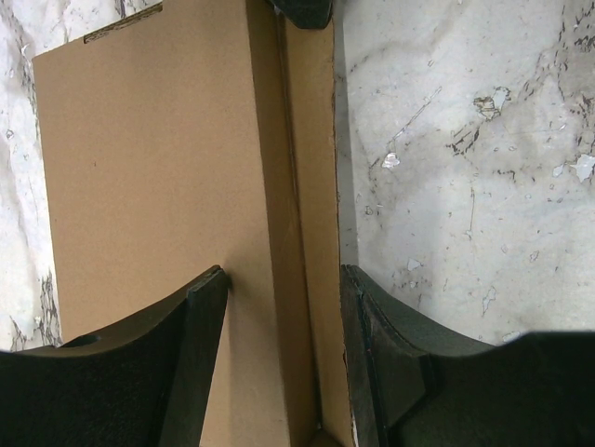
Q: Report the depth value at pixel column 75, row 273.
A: 18.4 cm
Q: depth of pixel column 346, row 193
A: 16.1 cm
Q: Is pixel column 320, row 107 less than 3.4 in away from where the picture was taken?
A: no
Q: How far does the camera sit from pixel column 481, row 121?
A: 13.9 cm
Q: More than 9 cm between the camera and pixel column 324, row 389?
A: yes
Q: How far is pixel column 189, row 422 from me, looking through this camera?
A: 9.3 cm
